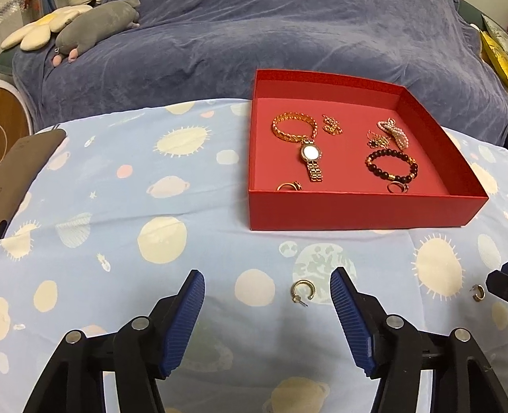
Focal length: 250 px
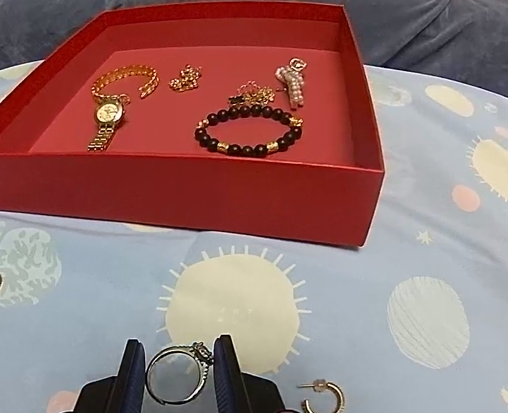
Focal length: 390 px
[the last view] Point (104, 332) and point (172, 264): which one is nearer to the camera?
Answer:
point (104, 332)
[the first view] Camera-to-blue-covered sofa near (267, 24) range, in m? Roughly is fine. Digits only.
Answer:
0.70
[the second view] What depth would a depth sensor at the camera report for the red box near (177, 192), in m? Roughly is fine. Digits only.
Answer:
0.18
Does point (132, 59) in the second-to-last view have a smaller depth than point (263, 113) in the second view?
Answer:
nope
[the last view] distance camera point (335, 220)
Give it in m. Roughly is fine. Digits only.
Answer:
0.18
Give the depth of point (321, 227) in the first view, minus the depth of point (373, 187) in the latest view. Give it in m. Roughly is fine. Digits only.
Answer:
0.04
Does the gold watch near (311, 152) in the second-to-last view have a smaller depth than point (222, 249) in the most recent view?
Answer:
nope
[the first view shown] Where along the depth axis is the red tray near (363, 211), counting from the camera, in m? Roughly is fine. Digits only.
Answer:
0.18
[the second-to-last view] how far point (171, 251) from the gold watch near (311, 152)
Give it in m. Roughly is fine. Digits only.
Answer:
0.17
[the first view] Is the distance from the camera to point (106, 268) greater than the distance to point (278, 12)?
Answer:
nope
